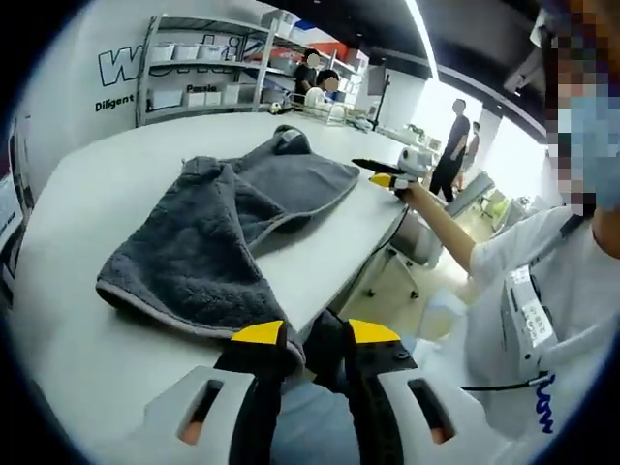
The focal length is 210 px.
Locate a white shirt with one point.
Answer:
(486,334)

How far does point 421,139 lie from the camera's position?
318.7 cm

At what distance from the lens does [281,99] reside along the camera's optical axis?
295.7 cm

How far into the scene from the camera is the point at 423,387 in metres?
0.05

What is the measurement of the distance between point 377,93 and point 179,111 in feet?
7.42

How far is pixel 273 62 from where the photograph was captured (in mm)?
2308

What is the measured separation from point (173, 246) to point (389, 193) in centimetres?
50.5

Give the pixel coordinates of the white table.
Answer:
(67, 320)

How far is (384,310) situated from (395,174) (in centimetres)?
93.5

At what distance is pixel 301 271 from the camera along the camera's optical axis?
24.1 centimetres

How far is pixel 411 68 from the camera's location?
3869 millimetres

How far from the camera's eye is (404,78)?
4.20 metres

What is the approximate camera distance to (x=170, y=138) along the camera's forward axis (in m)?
0.55

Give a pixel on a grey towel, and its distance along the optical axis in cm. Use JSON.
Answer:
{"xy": [218, 236], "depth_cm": 21.1}

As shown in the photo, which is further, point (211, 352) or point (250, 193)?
point (250, 193)

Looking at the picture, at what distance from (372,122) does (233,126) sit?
1.82m

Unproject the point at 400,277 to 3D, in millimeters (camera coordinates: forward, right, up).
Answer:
(1371, 630, -327)

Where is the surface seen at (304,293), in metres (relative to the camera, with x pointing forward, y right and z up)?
(0.218, -0.010, -0.066)

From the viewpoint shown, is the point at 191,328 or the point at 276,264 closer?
the point at 191,328

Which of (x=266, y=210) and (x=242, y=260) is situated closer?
(x=242, y=260)
